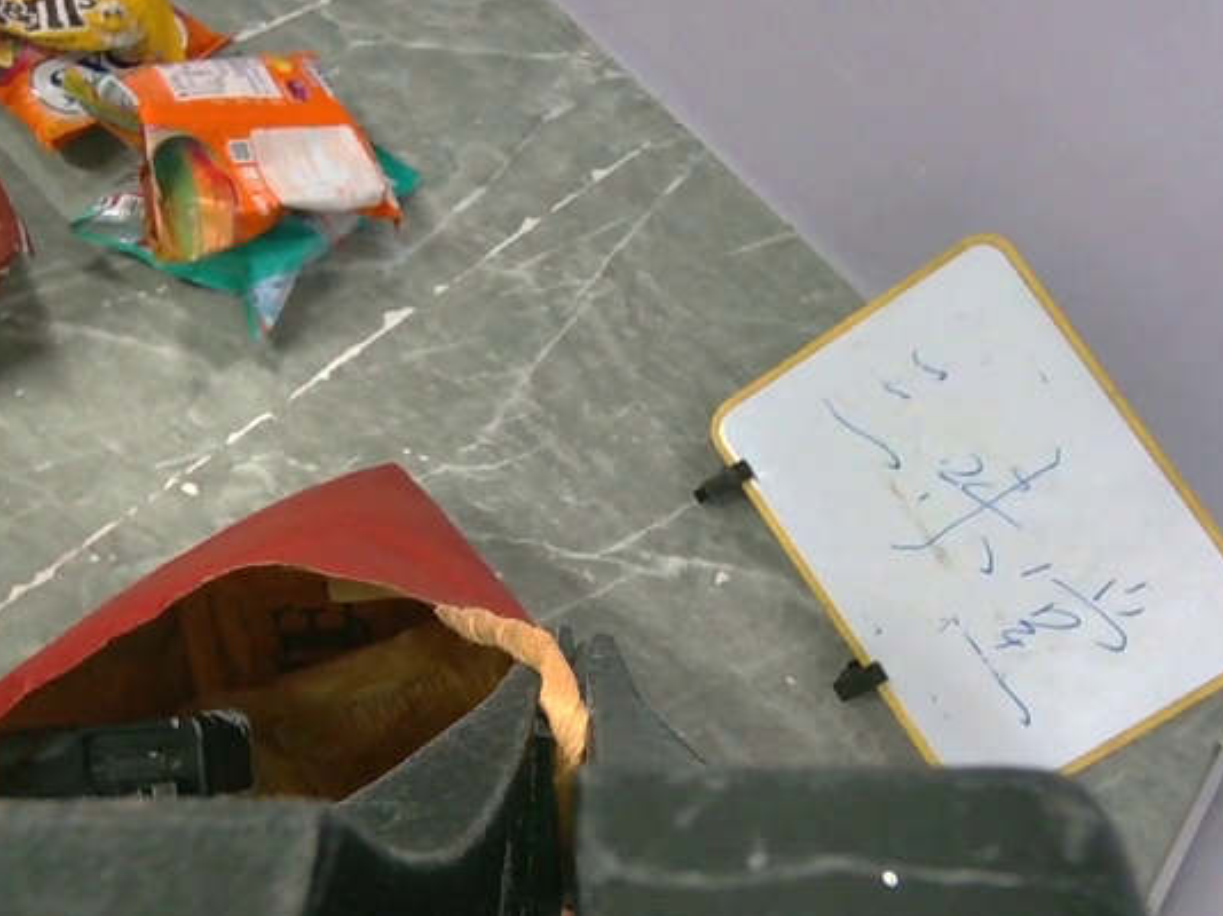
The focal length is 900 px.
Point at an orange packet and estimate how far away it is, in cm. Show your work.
Pixel: (253, 143)
Edge pixels: (147, 168), (358, 125)
Size in the image = √((358 - 147)² + (168 - 125)²) = 215 px
True size ≈ 12.4 cm
Distance from the camera = focal length × true size / size in the image = 900 × 12.4 / 215 = 51.9 cm
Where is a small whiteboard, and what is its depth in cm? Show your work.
Pixel: (999, 543)
Edge pixels: (852, 319), (1134, 734)
Size in the image = √((1134 - 852)² + (734 - 319)²) = 502 px
True size ≈ 29.6 cm
Distance from the camera = focal length × true size / size in the image = 900 × 29.6 / 502 = 53.1 cm
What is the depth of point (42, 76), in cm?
52.1
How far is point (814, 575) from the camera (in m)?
0.55
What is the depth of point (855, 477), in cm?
54.8
